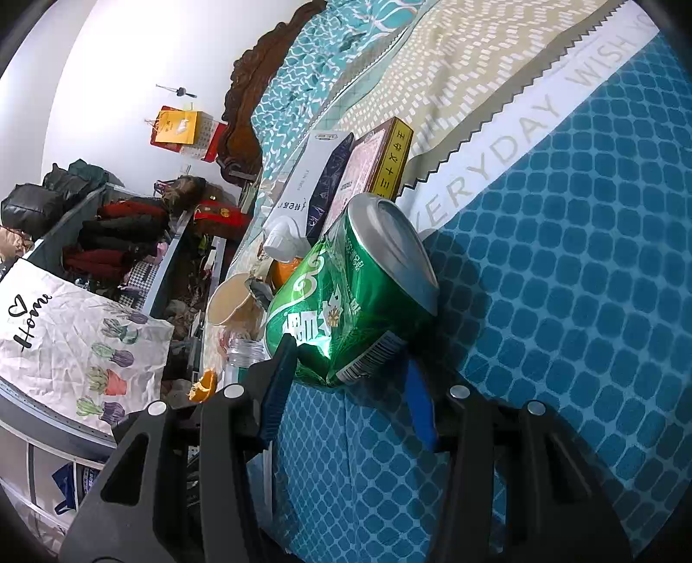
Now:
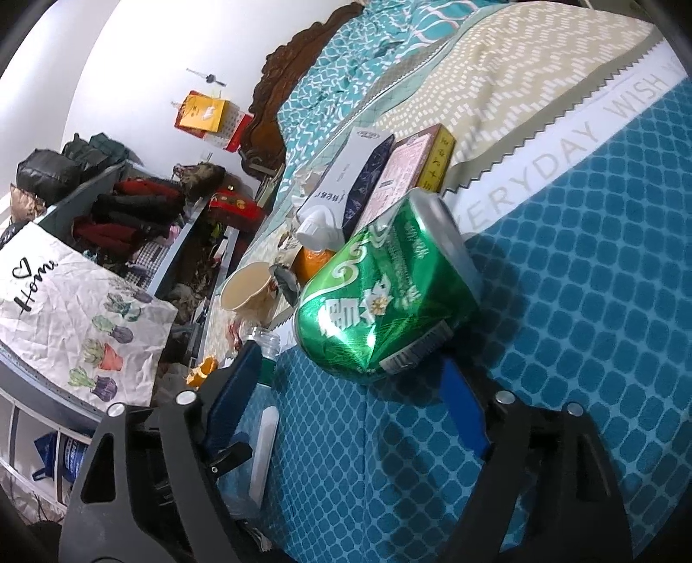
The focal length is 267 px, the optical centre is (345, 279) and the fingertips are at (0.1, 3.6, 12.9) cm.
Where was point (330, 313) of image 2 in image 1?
[292, 327]
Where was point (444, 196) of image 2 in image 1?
[402, 194]
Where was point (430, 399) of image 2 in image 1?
[400, 403]
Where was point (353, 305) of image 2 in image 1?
[312, 318]
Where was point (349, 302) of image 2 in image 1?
[309, 315]
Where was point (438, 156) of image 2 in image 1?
[394, 151]
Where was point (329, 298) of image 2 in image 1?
[291, 312]
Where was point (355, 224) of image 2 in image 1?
[320, 231]
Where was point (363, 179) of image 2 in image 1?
[324, 184]
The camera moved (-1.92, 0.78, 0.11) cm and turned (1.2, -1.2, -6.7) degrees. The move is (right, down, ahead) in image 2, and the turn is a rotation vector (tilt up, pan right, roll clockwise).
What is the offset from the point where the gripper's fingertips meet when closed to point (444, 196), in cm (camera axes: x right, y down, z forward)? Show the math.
In image 1: (402, 194)
Lens distortion: too large to triangulate
Depth ≈ 16.1 cm
Right of the camera ≈ 6.5 cm
Down from the camera ≈ -5.4 cm
From the fingertips = (right, down, depth) - fingertips = (6.5, -5.4, 16.1) - (0.1, 3.6, 12.9) = (6.4, -9.0, 3.2) cm
Between the fingers? no
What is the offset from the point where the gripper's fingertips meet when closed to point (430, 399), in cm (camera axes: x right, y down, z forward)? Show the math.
In image 1: (400, 403)
Lens distortion: too large to triangulate
Depth ≈ 11.5 cm
Right of the camera ≈ 4.1 cm
Down from the camera ≈ 5.8 cm
From the fingertips = (right, down, depth) - fingertips = (4.1, 5.8, 11.5) - (0.1, 3.6, 12.9) = (4.0, 2.2, -1.4) cm
Between the fingers? maybe
